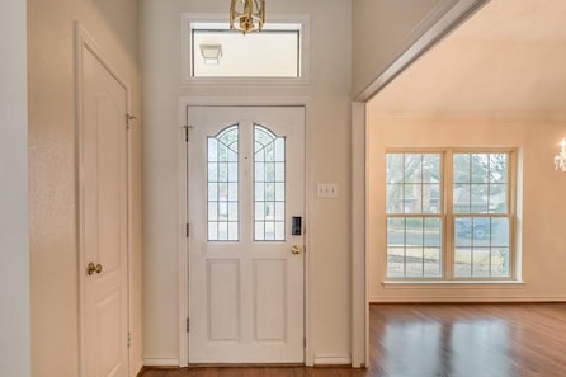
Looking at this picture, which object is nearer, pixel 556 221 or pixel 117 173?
pixel 117 173

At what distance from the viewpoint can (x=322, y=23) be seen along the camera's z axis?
2.93 meters

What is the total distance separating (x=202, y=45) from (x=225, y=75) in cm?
35

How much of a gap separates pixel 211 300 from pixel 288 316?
25.3 inches

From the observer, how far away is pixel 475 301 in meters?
5.12

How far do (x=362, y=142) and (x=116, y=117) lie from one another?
187 centimetres

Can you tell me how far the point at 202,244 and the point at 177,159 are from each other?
72 centimetres

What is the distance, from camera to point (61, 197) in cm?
153

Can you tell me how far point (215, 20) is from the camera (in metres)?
2.83

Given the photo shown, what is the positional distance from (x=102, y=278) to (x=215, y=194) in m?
1.10

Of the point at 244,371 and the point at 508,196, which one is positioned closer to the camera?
the point at 244,371

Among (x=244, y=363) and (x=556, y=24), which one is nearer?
(x=244, y=363)

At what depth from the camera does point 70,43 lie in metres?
1.63

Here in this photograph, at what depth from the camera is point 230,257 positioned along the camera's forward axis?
2.80m

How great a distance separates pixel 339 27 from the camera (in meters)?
2.95

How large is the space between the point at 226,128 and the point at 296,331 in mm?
1738

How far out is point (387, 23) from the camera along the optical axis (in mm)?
2239

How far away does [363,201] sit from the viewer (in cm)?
291

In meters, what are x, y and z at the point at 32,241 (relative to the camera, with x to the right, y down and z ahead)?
(-1.00, 0.21, 1.29)

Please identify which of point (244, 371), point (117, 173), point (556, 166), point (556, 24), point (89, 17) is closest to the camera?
point (89, 17)

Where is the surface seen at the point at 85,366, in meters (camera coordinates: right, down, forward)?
(-1.04, 0.93, 1.72)

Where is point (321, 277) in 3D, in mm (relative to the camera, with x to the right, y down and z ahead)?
(298, 723, 2868)

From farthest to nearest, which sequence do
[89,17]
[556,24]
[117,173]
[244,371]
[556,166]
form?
[556,166]
[556,24]
[244,371]
[117,173]
[89,17]
